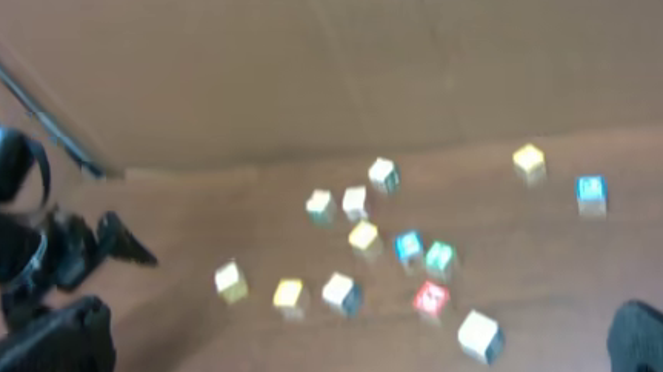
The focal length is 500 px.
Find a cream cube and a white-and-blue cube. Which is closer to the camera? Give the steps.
Cream cube: at (480, 335), depth ≈ 48.8 cm
White-and-blue cube: at (589, 186), depth ≈ 56.8 cm
Depths: 48.8 < 56.8
Closer to the camera: cream cube
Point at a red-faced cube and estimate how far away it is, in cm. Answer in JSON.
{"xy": [429, 303], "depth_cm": 53.3}
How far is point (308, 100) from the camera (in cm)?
77.0
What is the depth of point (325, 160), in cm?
82.9
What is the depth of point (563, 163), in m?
0.645
